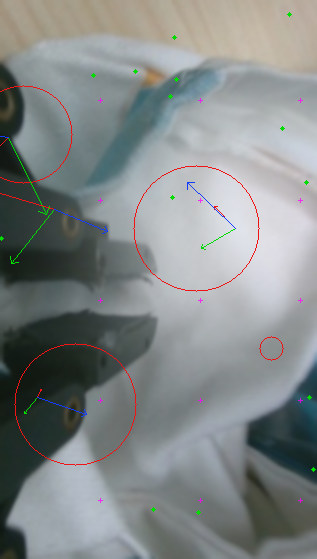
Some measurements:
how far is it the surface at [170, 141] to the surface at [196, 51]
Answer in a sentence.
My estimate is 2.9 in.

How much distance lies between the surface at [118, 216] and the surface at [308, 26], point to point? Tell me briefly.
Somewhere around 6.7 in.

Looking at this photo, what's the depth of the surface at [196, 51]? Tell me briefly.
5.6 in or so.

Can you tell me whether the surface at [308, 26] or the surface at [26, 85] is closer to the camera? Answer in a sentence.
The surface at [26, 85] is in front.

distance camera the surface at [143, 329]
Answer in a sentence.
The surface at [143, 329] sits about 3.5 in away.

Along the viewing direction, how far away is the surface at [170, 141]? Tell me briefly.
Somewhere near 3.8 in.

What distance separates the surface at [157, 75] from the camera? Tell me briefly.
Close to 3.6 in.

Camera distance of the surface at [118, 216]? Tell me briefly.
Close to 3.7 in.

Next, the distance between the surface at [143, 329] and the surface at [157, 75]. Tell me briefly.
Close to 2.6 in.

